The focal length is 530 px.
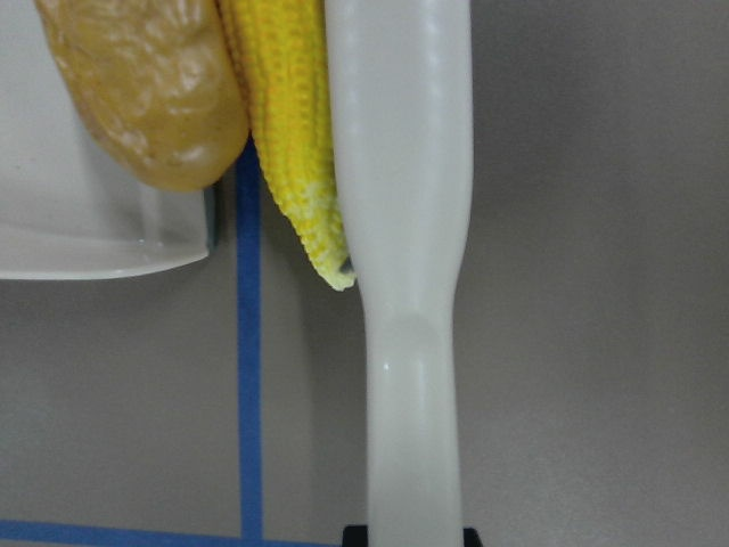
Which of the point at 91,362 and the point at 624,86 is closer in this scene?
the point at 624,86

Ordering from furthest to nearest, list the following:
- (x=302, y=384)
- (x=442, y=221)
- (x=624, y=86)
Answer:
1. (x=302, y=384)
2. (x=624, y=86)
3. (x=442, y=221)

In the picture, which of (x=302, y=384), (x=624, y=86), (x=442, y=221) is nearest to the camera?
(x=442, y=221)

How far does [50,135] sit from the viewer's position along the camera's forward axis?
21.6 cm

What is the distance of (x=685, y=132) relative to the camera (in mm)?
198

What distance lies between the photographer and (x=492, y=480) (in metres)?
0.224

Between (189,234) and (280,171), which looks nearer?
(280,171)

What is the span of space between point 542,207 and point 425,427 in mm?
113

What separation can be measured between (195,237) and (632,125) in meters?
0.177

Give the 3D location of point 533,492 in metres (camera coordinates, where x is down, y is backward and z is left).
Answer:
(0.094, -0.224, -0.071)

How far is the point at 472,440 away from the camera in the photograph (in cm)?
22.3

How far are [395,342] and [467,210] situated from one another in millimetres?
39

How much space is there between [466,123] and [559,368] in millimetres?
123

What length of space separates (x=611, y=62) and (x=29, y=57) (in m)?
0.229

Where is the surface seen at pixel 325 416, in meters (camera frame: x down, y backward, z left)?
(0.062, -0.226, 0.017)

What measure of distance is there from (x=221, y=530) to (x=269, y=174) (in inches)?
6.64

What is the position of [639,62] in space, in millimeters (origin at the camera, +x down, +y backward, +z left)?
(-78, -196, -102)

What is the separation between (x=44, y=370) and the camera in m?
0.233

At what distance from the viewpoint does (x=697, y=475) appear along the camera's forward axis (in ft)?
0.712

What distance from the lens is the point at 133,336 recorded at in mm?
228

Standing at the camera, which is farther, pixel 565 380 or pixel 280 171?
pixel 565 380

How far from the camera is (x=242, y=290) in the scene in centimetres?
22.1

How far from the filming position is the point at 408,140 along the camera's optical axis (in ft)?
0.431
